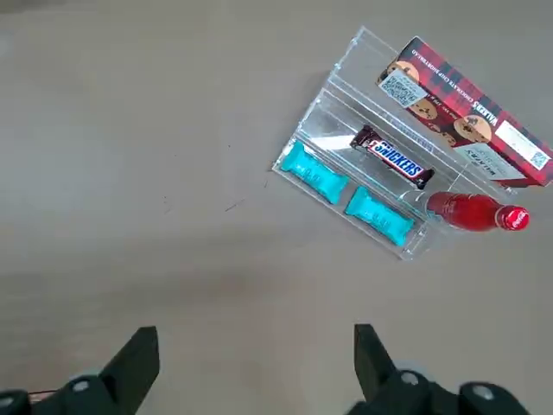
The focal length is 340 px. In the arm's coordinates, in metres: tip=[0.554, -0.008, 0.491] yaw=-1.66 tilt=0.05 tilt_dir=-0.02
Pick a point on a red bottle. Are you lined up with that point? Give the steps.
Red bottle: at (471, 212)
Where the gripper would land: (275, 221)
Error right in the image ≈ 0.264 m
Error up in the image ≈ 0.029 m
Image right, in the arm's axes = (cos(yaw), sin(yaw)) = (cos(-1.66), sin(-1.66)) = (-0.089, -0.996)
Image up, in the arm's axes = (-sin(yaw), cos(yaw)) = (0.996, -0.089)
Move = error right × image right + error up × image up = 0.264 × (-0.089, -0.996) + 0.029 × (0.996, -0.089) = (0.005, -0.266) m
Target = tip + move = (0.554, -0.008) + (0.005, -0.266) = (0.559, -0.274) m
Distance to move = √(0.005² + (-0.266)²) = 0.266 m
Lined up (within 0.02 m)? 0.266 ≥ 0.02, so no
